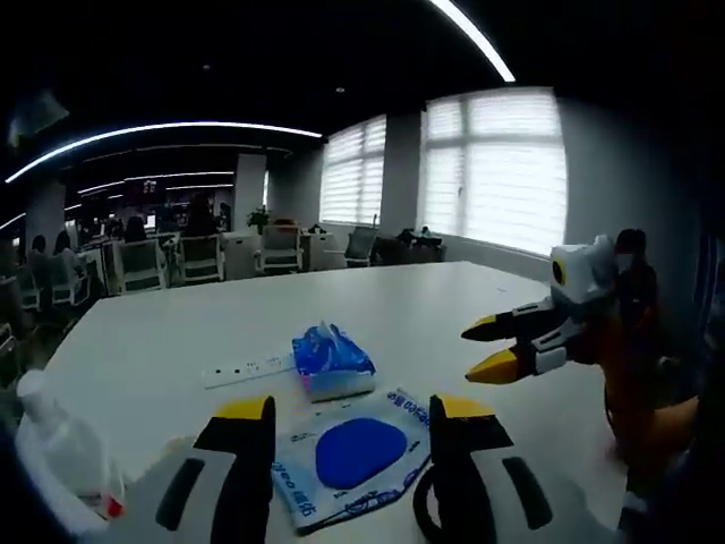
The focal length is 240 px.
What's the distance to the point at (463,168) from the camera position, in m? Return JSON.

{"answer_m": 2.159}

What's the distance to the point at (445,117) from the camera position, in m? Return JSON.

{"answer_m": 2.192}

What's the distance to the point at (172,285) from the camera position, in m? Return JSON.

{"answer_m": 2.101}

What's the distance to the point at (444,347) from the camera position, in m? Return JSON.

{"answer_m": 0.490}

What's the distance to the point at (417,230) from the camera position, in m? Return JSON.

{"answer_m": 2.764}

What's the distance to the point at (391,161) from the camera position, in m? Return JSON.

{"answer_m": 3.019}

